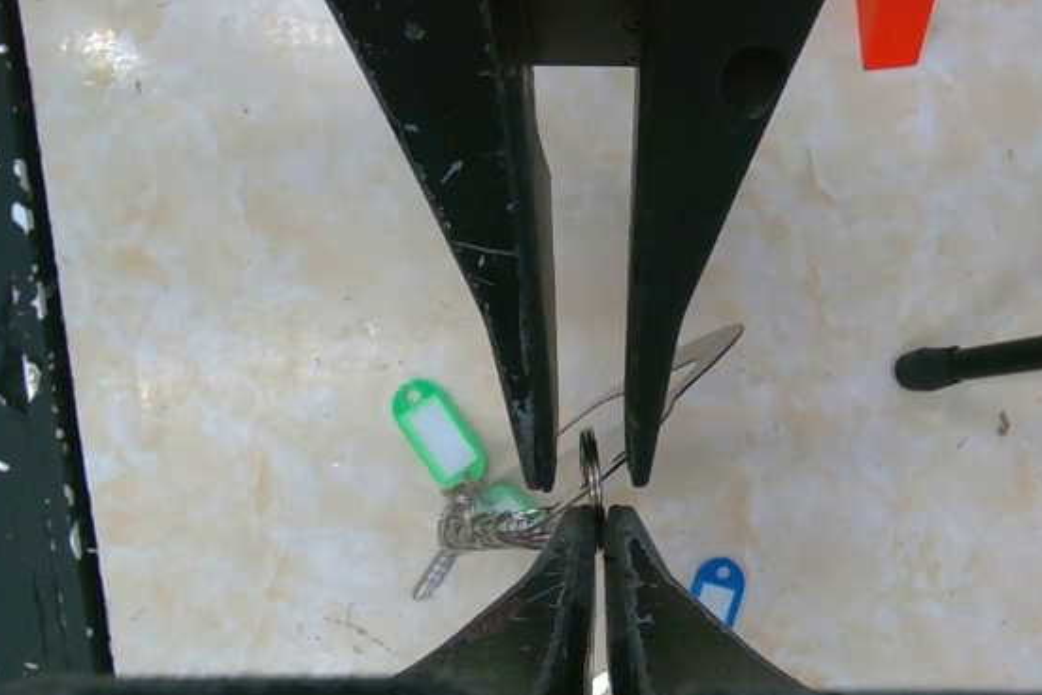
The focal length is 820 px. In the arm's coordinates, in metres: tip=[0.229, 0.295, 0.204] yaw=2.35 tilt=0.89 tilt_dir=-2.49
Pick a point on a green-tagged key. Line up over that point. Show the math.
Green-tagged key: at (444, 442)
Spot straight below the gripper: (542, 464)
Offset right in the picture ≈ -0.040 m
Offset up in the picture ≈ 0.010 m
Picture right, in the arm's axes = (cos(yaw), sin(yaw)) = (cos(2.35), sin(2.35)) = (-0.703, 0.711)
Picture up, in the arm's axes = (-sin(yaw), cos(yaw)) = (-0.711, -0.703)
Move = offset right * picture right + offset up * picture up = -0.040 * (-0.703, 0.711) + 0.010 * (-0.711, -0.703) = (0.021, -0.035) m
New position = tip + move = (0.229, 0.295) + (0.021, -0.035) = (0.250, 0.260) m
Length of the move = sqrt(0.021^2 + (-0.035)^2) = 0.041 m
Lined up before the move (within 0.02 m)? 0.041 >= 0.02, so no
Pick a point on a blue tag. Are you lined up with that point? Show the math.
Blue tag: at (716, 584)
Spot straight below the gripper: (542, 464)
Offset right in the picture ≈ 0.073 m
Offset up in the picture ≈ -0.051 m
Picture right, in the arm's axes = (cos(yaw), sin(yaw)) = (cos(2.35), sin(2.35)) = (-0.703, 0.711)
Picture up, in the arm's axes = (-sin(yaw), cos(yaw)) = (-0.711, -0.703)
Move = offset right * picture right + offset up * picture up = 0.073 * (-0.703, 0.711) + (-0.051) * (-0.711, -0.703) = (-0.015, 0.088) m
New position = tip + move = (0.229, 0.295) + (-0.015, 0.088) = (0.214, 0.383) m
Length of the move = sqrt((-0.015)^2 + 0.088^2) = 0.089 m
Lined up (within 0.02 m)? 0.089 >= 0.02, so no
